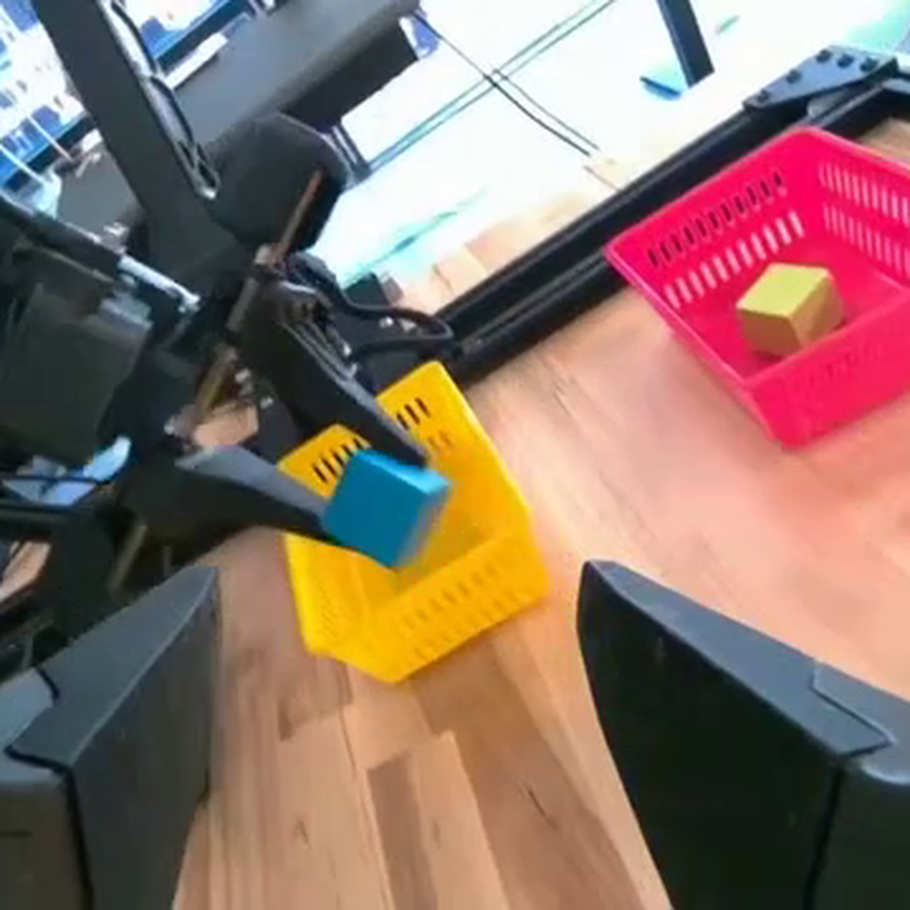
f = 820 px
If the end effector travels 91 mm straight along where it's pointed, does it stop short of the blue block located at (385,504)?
Yes
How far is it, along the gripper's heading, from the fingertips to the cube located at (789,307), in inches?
10.7 in in the pointing direction.
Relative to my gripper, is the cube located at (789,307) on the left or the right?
Looks like right.
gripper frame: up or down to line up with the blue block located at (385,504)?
Move the gripper down.
